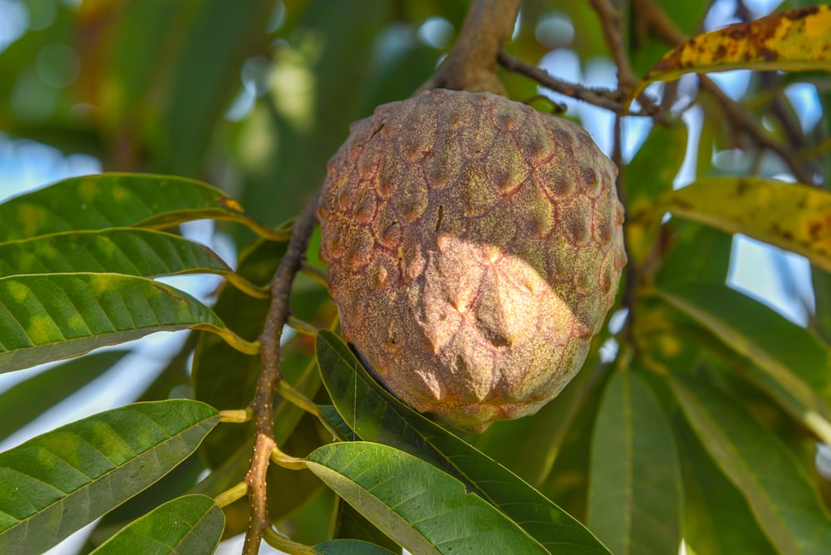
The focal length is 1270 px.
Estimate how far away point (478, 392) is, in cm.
33.3
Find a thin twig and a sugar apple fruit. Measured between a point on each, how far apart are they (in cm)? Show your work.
Thin twig: pixel (563, 85), depth: about 39.1 cm
Sugar apple fruit: pixel (472, 251), depth: about 33.3 cm
Offset across the image: about 6.0 cm
Depth offset = 39.1 - 33.3 = 5.8 cm
Distance = sqrt(offset across the image^2 + depth offset^2) = sqrt(6.0^2 + 5.8^2) = 8.3 cm
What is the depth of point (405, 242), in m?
0.34
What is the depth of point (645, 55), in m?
0.51
